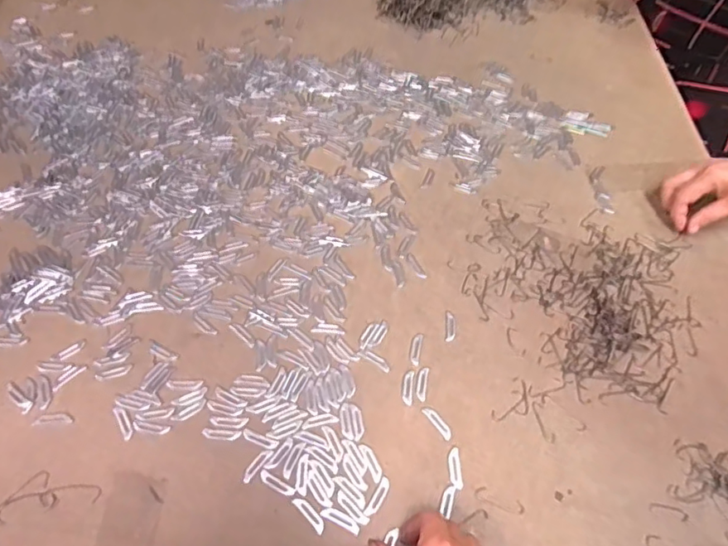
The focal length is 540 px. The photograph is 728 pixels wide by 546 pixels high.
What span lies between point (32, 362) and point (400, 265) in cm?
40.2

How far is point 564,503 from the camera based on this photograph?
19.87 inches

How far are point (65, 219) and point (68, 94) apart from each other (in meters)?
0.232

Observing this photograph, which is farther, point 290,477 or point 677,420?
point 677,420

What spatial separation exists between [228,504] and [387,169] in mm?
442

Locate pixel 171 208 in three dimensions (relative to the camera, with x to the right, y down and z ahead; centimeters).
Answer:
(-23.6, -8.0, 63.0)

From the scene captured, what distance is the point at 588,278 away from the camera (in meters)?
0.644

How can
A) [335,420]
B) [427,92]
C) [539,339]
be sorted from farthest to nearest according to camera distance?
[427,92] > [539,339] > [335,420]

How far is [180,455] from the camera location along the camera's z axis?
1.581 ft

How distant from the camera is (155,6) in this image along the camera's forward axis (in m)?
0.865

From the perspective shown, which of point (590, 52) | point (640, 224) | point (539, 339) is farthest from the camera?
point (590, 52)

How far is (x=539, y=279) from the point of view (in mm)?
636

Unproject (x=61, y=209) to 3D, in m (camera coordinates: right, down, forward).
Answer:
(-0.367, -0.078, 0.612)

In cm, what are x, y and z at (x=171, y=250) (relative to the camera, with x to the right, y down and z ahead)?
(-22.4, -2.7, 59.7)

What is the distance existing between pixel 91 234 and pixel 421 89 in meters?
0.509

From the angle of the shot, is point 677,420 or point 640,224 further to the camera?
point 640,224

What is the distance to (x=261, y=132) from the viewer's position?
2.359ft

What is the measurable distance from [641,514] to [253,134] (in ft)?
1.969

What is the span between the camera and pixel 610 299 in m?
0.628

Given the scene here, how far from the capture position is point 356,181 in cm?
68.5

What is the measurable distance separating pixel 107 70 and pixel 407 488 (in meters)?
0.704

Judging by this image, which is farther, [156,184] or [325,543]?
[156,184]

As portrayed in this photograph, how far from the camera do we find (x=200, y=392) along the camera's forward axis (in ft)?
1.689
